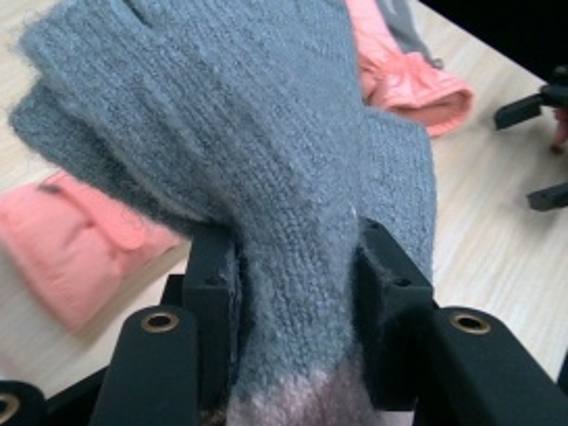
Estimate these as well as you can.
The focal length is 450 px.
Give me the direct distance from the grey glove seen at [254, 150] to pixel [510, 302]. [millimetres] No need to be exact. 341 mm
What distance separates the grey glove seen at [254, 150] from the camera (millimetres)? No need to be exact. 88 mm
Please identify which of pixel [157, 206] and pixel [21, 19] is nearest the camera. pixel [157, 206]
How far away from the viewer does pixel [510, 302] sit (millimetres)? No need to be exact. 365 mm
which one is more distant pixel [38, 196] or pixel [369, 323] pixel [38, 196]
distance from pixel [38, 196] to pixel [204, 138] (millimetres)? No need to be exact. 214 mm
So is pixel [204, 138] further from the camera than 62 mm, would you say? (yes/no) yes
How much distance separates the camera from pixel [75, 75] (millimetres)? No need to be exact. 87 mm
